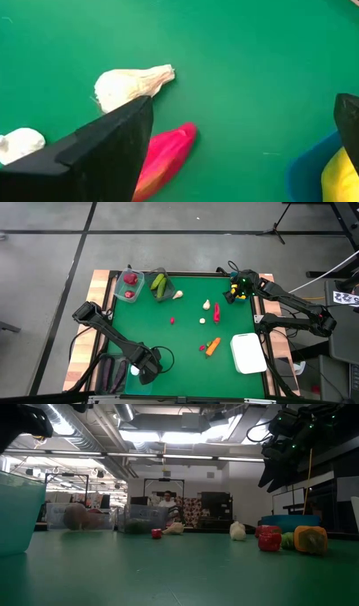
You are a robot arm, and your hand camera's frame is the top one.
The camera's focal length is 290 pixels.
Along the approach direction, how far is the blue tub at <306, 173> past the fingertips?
3.5 inches
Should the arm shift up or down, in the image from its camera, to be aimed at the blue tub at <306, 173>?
Down
